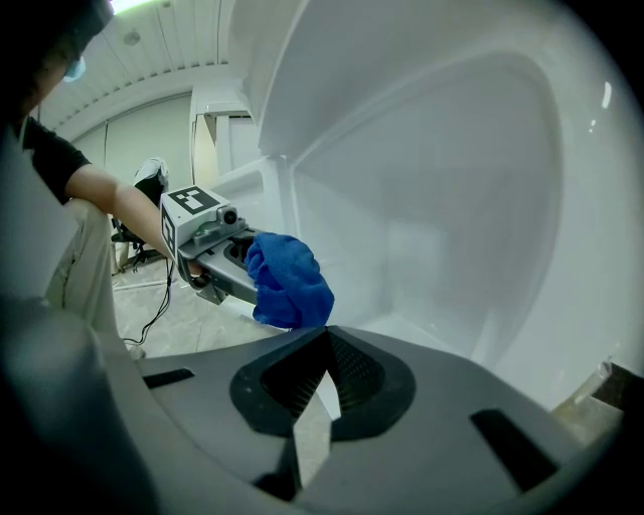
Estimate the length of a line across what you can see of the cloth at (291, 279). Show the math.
Actual span ≈ 6.3 cm
Edge pixels: (254, 285), (321, 275)
Span in the image = √((321 - 254)² + (285 - 275)²) = 68 px
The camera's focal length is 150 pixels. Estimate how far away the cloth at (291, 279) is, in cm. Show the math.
Depth = focal length · actual span / span in the image = 150 · 6.3 / 68 = 13.9 cm
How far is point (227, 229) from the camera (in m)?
0.181
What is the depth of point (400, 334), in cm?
25.2
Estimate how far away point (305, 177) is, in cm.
20.0
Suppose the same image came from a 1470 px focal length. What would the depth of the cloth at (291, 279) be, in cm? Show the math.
Depth = focal length · actual span / span in the image = 1470 · 6.3 / 68 = 136.2 cm
